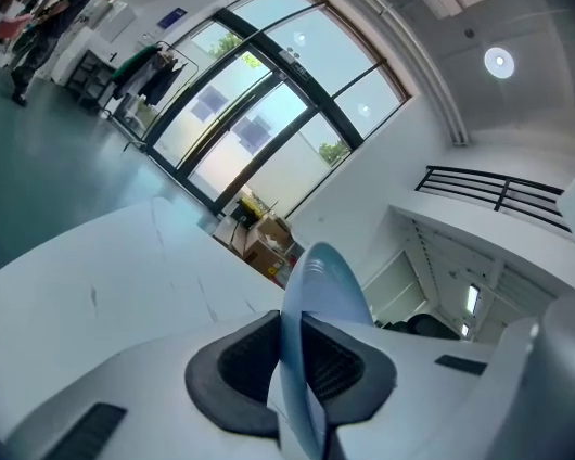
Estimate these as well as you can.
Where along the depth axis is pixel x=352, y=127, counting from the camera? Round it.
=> 2.5 meters
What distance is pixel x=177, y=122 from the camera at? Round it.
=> 1.9 meters
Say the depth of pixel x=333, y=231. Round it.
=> 2.7 meters
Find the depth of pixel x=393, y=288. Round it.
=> 3.6 meters
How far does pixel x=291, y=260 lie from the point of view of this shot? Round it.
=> 2.1 meters
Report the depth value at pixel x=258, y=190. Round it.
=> 2.6 meters
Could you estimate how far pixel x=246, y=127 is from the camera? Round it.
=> 2.2 meters
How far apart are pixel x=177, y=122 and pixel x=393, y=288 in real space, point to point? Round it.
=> 5.6 meters
